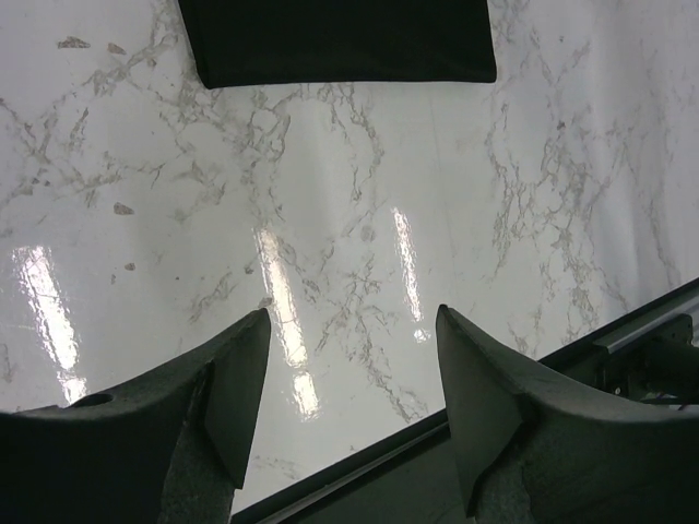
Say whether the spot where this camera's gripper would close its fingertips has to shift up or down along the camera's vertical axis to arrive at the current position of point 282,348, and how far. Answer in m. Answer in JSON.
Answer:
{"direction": "down", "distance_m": 0.041}

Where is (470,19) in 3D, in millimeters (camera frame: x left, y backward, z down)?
(-91, -337, -195)

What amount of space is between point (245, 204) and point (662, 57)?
529 mm

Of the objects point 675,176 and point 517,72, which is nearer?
point 517,72

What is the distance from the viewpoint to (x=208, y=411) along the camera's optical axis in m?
0.088

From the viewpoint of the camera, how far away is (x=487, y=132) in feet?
1.239

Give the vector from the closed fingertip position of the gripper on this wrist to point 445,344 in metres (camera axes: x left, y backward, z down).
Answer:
(-0.030, 0.013, 0.007)

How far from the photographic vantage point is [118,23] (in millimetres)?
239

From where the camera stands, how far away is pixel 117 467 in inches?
2.23

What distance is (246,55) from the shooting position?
260mm

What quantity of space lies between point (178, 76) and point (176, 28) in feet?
0.091

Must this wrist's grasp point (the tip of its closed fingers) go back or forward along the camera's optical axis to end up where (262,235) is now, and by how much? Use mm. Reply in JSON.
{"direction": "forward", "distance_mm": 139}

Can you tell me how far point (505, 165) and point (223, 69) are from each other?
0.257 m

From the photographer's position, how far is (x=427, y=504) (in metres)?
0.374

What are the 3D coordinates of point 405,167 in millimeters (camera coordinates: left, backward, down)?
(-40, -339, -76)

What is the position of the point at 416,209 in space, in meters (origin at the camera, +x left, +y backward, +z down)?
(-0.050, -0.347, -0.044)

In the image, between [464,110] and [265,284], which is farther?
[464,110]

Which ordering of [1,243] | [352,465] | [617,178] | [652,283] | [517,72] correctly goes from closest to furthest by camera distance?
[1,243] → [352,465] → [517,72] → [617,178] → [652,283]

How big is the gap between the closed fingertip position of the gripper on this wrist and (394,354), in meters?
0.210

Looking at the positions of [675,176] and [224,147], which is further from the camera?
[675,176]

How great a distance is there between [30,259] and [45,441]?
0.759 ft

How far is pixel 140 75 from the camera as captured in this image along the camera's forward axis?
0.246m

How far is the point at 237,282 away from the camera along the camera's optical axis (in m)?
0.283

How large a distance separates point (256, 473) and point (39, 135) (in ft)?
0.817

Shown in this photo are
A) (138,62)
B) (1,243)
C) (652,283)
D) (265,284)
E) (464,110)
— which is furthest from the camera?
(652,283)

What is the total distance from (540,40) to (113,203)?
0.392m

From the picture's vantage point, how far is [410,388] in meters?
0.360
